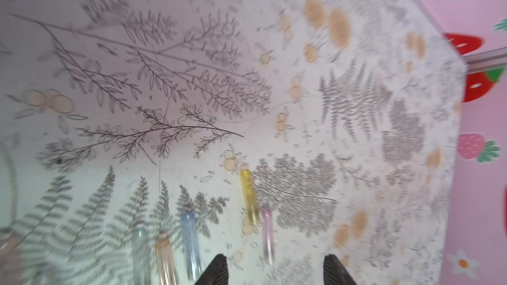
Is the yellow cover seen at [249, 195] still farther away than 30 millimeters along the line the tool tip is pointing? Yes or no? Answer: Yes.
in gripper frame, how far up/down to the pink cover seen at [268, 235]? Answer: The gripper's vertical error to the pink cover seen at [268, 235], expressed in its own frame, is 68 millimeters down.
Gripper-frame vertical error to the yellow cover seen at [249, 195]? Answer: The up/down move of the end effector in its own frame that lines it up with the yellow cover seen at [249, 195] is 26 millimeters down.
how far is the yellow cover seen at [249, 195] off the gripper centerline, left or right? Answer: About 25 millimeters to the left.
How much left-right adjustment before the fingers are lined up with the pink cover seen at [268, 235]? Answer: 9 millimeters to the left to line up with the pink cover seen at [268, 235].
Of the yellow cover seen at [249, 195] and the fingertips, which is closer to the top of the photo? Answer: The yellow cover seen at [249, 195] is closer to the top edge than the fingertips.
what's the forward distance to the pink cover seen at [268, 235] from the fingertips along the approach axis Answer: 73 millimeters ahead.
